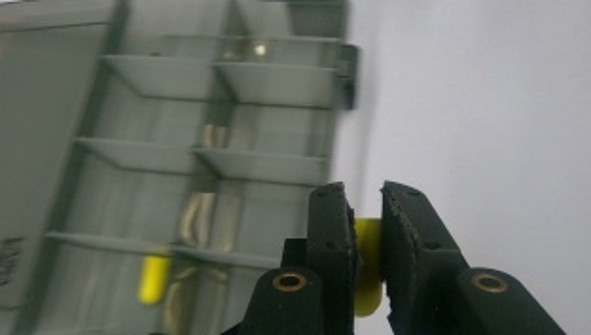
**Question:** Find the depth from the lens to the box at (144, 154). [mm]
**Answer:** 225

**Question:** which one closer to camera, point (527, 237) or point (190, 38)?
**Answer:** point (527, 237)

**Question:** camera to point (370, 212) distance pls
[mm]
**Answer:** 224

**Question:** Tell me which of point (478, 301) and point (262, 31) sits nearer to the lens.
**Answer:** point (478, 301)

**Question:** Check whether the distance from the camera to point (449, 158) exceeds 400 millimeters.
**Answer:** Nope

